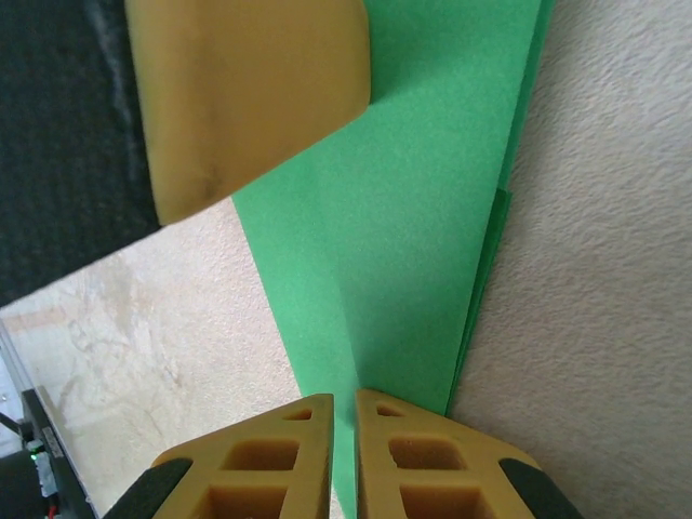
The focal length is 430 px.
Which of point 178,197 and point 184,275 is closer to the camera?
point 178,197

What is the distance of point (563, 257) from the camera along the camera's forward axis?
62mm

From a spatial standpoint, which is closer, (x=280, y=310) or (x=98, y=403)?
(x=280, y=310)

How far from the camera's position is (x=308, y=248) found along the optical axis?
0.10 meters

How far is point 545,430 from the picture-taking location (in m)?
0.07

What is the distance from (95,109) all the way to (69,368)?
338mm

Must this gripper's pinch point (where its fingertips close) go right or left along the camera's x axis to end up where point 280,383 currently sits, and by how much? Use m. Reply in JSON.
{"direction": "left", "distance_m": 0.018}

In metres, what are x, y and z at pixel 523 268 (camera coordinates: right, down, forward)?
(0.028, 0.002, 0.066)

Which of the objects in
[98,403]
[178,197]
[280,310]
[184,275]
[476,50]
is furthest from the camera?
[98,403]

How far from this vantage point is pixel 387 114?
0.233 feet

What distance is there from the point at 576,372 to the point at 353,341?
0.140 feet

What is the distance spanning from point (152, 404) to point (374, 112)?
176mm

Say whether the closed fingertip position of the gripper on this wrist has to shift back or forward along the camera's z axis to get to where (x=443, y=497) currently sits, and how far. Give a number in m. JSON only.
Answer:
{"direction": "back", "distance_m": 0.034}

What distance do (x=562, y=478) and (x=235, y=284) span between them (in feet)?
0.31

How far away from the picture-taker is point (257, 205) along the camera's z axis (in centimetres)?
10.5

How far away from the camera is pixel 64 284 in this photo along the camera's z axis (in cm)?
28.0

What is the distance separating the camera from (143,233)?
0.04m

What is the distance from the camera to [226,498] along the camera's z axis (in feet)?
0.20

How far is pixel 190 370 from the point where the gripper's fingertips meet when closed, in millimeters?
87

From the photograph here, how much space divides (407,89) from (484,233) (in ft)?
0.09

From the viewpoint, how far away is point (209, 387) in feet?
0.49

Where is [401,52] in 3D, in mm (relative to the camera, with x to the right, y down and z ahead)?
(9, -32, 66)

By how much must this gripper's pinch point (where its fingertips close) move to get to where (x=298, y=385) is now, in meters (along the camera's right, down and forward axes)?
(-0.012, -0.001, 0.014)

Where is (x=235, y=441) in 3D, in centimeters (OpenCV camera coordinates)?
(-1.8, 3.1, 7.0)

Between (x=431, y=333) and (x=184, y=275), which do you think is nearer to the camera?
(x=431, y=333)

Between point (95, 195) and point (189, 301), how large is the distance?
0.12 metres

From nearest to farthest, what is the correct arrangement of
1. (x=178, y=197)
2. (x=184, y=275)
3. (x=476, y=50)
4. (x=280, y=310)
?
(x=178, y=197)
(x=476, y=50)
(x=280, y=310)
(x=184, y=275)
